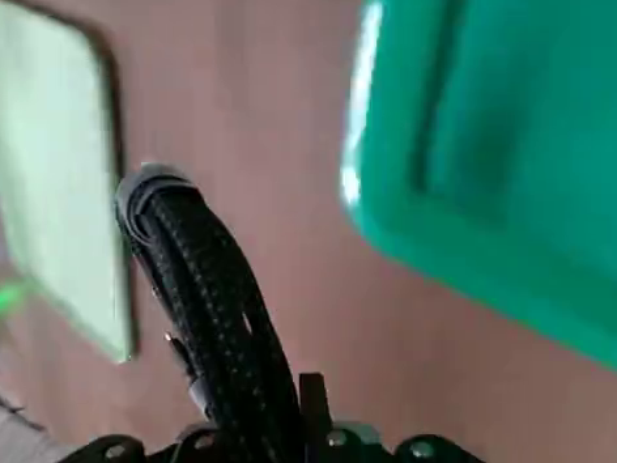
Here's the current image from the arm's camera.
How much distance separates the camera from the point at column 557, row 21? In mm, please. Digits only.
205

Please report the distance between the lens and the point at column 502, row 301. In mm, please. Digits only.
238

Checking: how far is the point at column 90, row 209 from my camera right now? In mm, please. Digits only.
522

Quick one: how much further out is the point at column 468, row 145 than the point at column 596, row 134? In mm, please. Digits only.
39

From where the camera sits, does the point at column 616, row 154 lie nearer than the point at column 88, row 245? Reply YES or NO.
YES

